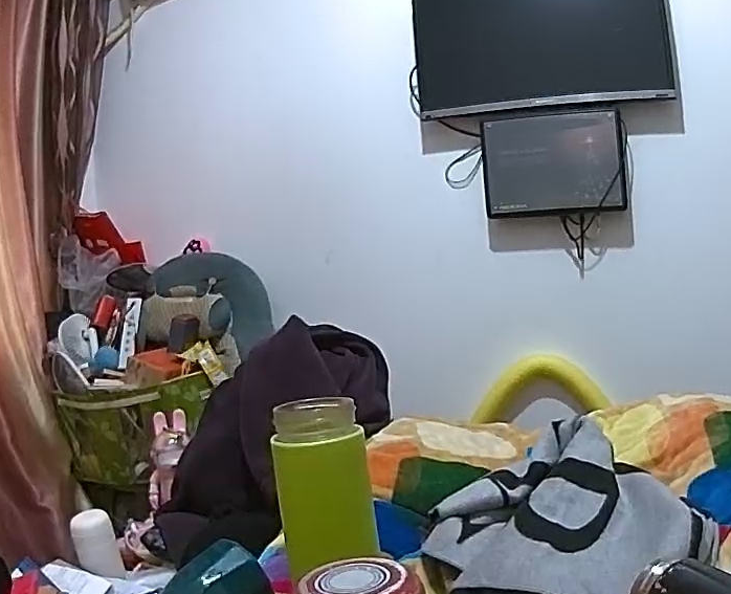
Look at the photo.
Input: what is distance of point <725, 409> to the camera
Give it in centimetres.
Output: 94.6 centimetres
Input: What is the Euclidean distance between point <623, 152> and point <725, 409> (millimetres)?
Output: 942 millimetres
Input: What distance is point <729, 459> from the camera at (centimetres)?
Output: 83.7 centimetres
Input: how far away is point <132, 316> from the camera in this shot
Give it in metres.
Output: 2.059 metres
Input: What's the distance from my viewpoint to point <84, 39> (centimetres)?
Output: 226.6 centimetres
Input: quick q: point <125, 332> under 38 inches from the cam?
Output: no
